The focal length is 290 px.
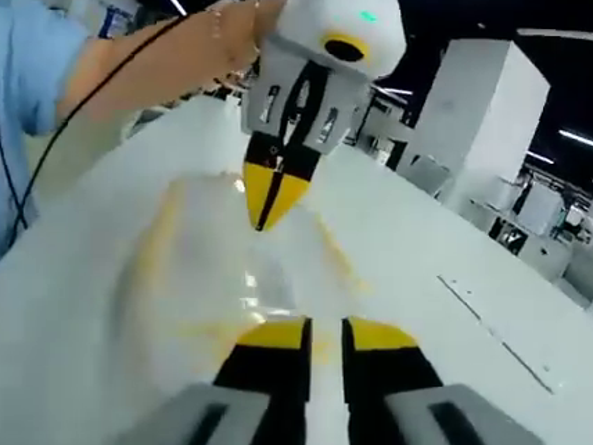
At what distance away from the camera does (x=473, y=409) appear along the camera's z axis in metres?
0.05

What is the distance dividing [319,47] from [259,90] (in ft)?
0.17

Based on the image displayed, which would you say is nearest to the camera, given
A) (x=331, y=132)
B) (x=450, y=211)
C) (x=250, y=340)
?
(x=250, y=340)

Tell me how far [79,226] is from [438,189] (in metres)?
1.76

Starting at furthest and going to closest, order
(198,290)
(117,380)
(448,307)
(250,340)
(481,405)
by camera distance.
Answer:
(448,307)
(198,290)
(117,380)
(250,340)
(481,405)

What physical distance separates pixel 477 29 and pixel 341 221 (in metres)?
3.66

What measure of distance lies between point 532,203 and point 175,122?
8.494 feet

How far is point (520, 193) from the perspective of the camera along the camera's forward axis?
2.19 metres

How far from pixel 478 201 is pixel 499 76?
54.35 inches

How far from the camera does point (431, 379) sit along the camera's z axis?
6.5 centimetres

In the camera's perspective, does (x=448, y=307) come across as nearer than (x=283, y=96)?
No

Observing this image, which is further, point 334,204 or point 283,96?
point 334,204

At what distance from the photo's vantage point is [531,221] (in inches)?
73.60

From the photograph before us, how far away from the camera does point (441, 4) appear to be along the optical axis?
240.5 cm

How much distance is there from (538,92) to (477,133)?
127.4 cm

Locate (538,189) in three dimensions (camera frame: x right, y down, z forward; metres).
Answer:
(2.014, -0.224, 1.819)

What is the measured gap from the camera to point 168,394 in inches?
5.78

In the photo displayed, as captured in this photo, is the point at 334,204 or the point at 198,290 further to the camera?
the point at 334,204

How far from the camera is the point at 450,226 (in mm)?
862

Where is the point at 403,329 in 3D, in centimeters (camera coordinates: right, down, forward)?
(11.5, 12.2, 29.4)

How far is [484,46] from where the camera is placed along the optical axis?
7.896 feet

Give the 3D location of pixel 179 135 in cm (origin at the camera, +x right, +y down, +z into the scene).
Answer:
(-29.8, -21.0, 66.8)

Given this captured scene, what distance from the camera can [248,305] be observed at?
256 mm
